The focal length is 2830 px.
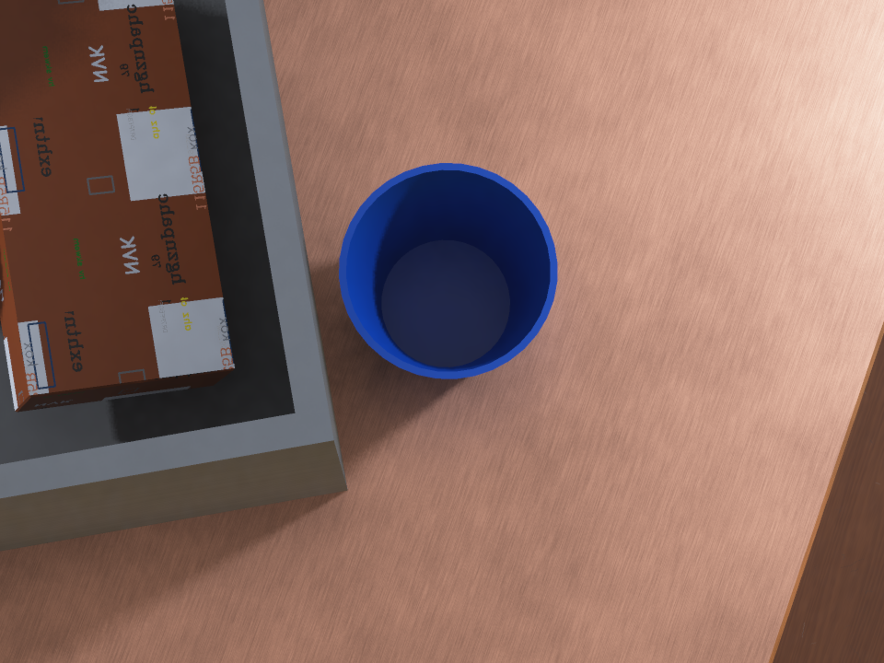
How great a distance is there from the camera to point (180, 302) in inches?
47.50

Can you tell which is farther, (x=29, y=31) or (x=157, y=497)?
(x=29, y=31)

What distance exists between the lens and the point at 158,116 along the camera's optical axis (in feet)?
4.00

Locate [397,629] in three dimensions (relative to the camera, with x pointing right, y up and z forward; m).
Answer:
(-0.020, -0.130, 1.236)

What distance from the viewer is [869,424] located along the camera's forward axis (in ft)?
6.86

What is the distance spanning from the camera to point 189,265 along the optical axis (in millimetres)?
1211

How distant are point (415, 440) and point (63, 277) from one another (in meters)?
0.17

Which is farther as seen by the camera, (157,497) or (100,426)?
(100,426)

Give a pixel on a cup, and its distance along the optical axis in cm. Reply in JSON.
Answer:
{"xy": [447, 271], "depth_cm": 125.4}

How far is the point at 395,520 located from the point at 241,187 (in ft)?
0.54

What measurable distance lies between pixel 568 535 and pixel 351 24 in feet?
0.82

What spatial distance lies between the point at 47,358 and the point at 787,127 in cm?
34.7

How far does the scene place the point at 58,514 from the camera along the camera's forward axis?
1.12 meters

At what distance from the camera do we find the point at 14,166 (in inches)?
47.10

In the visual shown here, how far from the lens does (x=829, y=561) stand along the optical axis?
207.6 centimetres

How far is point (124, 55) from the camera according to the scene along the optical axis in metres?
1.22

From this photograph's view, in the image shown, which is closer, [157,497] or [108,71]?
[157,497]

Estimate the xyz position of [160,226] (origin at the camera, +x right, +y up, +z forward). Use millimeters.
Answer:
(-120, 45, 1210)
